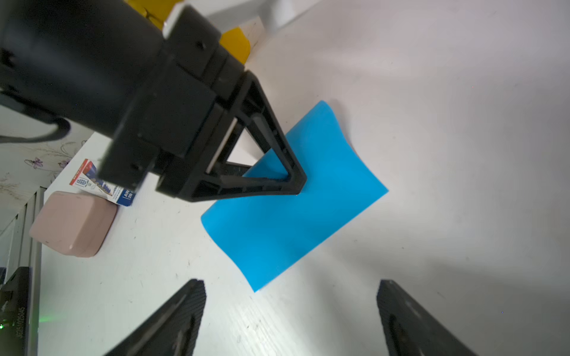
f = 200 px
how much to nudge the hand left or right for the blue paper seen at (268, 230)
I need it in inches. Answer: left by 0.6 inches
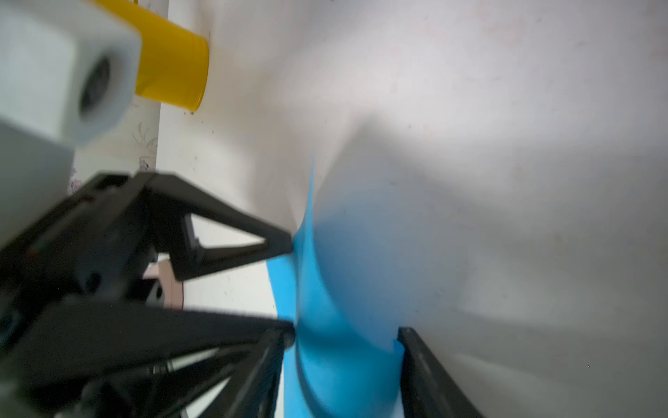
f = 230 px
how much to nudge the hand left or right for the yellow pencil cup
I need it in inches. Answer: left by 7.6 inches
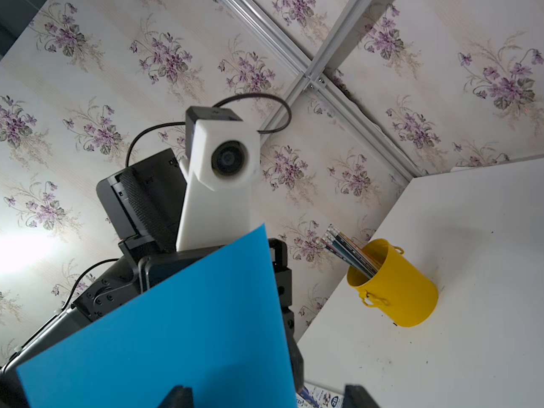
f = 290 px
how much to nudge the hand left or right for the glossy yellow cup
I need it in inches. Answer: right by 8.5 inches
